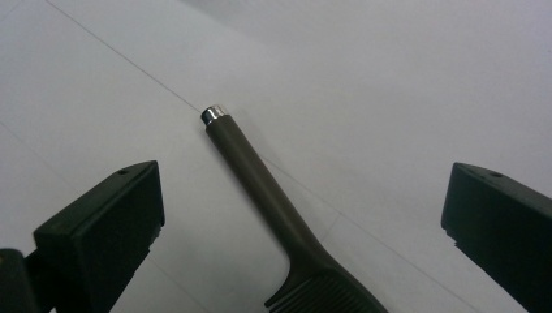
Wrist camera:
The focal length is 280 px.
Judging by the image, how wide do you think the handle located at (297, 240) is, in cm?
1.8
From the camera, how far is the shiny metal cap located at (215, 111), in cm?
17.8
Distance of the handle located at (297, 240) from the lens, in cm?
15.7
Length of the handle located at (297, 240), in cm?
10.5
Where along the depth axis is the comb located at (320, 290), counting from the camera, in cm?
15.2
